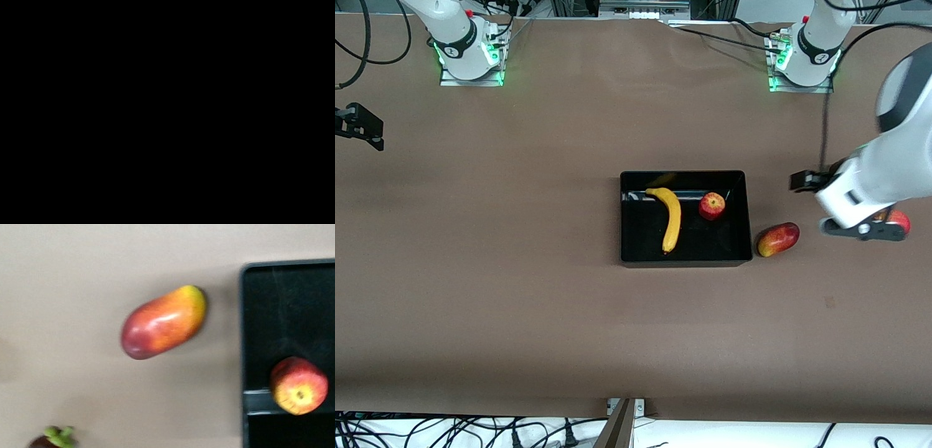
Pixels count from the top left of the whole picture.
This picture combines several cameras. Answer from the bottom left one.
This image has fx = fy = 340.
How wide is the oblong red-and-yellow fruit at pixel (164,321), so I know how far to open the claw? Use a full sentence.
The width across the oblong red-and-yellow fruit at pixel (164,321) works out to 6.2 cm.
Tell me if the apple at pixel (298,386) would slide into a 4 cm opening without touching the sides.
No.
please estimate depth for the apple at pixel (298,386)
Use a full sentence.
The apple at pixel (298,386) has a depth from the camera of 42.4 cm.
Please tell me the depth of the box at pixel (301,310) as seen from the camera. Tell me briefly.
The depth at the box at pixel (301,310) is 44.7 cm.
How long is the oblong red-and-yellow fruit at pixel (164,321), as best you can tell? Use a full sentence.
The estimate for the length of the oblong red-and-yellow fruit at pixel (164,321) is 11.9 cm.
